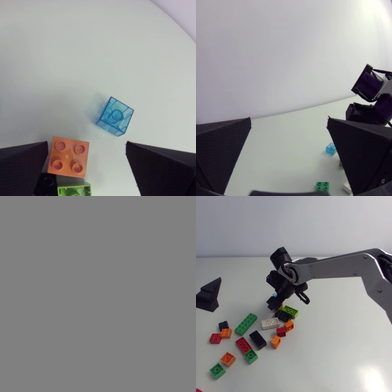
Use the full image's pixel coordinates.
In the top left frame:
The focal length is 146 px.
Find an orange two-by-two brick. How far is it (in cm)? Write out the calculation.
Position in the image: (68, 156)
Edges: (49, 154), (87, 159)
Apparent size = √((87 - 49)² + (159 - 154)²) = 38 px
Real size ≈ 3.1 cm
Depth = focal length · real size / apparent size = 146 · 3.1 / 38 = 11.9 cm
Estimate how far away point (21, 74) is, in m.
0.172
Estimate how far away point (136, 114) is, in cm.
18.5
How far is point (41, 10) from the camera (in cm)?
22.9
